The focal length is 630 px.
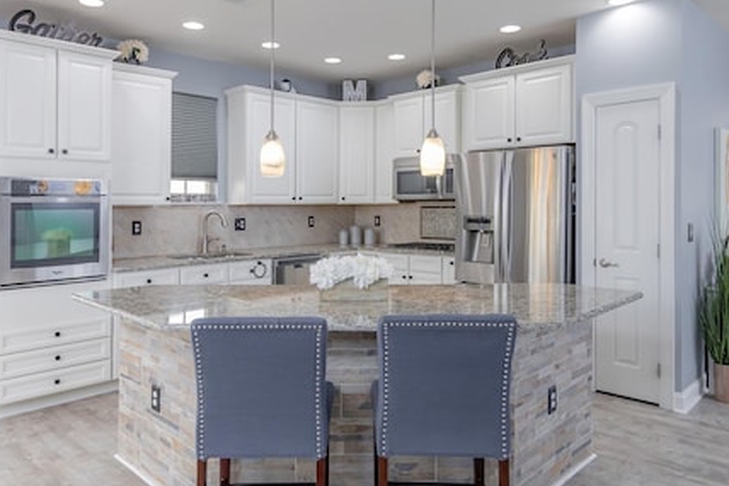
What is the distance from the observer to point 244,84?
5.80 m

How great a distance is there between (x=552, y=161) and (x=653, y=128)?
68 cm

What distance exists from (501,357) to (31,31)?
147 inches

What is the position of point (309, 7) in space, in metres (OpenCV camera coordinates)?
(-0.36, -1.52, 4.20)

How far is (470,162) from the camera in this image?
4862 mm

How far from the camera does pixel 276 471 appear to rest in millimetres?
2566

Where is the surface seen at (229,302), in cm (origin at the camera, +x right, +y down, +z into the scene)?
(-58, 26, 274)

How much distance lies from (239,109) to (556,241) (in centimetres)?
293

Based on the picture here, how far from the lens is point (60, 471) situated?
313 cm

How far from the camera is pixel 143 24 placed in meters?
4.58

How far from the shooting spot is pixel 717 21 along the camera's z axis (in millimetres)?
4413

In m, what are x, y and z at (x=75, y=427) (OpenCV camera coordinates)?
(-1.71, 1.09, 3.79)

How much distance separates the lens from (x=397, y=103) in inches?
234

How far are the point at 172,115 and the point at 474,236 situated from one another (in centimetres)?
267

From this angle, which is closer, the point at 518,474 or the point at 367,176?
the point at 518,474

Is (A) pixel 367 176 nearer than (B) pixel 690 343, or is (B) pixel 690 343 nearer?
(B) pixel 690 343

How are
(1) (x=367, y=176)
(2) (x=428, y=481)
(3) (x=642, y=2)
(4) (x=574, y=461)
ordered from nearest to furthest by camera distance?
1. (2) (x=428, y=481)
2. (4) (x=574, y=461)
3. (3) (x=642, y=2)
4. (1) (x=367, y=176)

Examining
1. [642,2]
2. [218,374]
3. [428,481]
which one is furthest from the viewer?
[642,2]

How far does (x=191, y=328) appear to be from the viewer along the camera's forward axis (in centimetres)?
199

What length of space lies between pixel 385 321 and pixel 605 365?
2871 millimetres

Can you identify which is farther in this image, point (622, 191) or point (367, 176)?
point (367, 176)

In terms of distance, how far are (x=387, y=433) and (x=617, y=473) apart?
1.59 meters

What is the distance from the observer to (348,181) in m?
6.26
